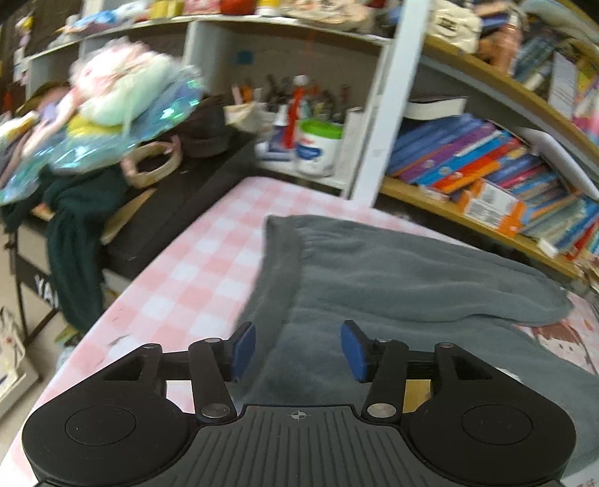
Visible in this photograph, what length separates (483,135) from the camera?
1.468 feet

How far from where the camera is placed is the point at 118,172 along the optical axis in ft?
0.999

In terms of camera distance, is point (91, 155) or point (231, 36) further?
point (231, 36)

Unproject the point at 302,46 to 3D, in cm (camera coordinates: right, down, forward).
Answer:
(0.8, -51.7, 60.9)

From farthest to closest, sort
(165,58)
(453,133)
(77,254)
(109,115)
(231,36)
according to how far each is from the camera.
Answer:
(231,36)
(453,133)
(165,58)
(109,115)
(77,254)

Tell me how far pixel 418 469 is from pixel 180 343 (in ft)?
0.682

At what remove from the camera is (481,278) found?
33.0 cm

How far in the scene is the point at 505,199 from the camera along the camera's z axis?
44.4 centimetres

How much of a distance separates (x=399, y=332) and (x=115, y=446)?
0.802 ft

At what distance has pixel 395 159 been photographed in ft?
1.715

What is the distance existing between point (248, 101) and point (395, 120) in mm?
381

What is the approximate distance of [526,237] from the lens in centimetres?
51.4

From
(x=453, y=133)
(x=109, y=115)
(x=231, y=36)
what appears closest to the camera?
(x=109, y=115)

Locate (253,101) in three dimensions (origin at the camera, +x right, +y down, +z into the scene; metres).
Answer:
(-0.110, -0.346, 0.620)

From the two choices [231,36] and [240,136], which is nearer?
[240,136]

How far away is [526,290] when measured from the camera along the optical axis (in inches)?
14.30

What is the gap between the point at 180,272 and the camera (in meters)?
0.268

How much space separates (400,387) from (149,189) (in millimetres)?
374

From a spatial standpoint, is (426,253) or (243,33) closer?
(426,253)

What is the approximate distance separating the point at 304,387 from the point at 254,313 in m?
0.075

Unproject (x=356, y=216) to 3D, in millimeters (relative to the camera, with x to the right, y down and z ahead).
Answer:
(93, -45, 453)

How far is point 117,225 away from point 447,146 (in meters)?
0.569

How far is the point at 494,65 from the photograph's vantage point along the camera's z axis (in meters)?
0.339
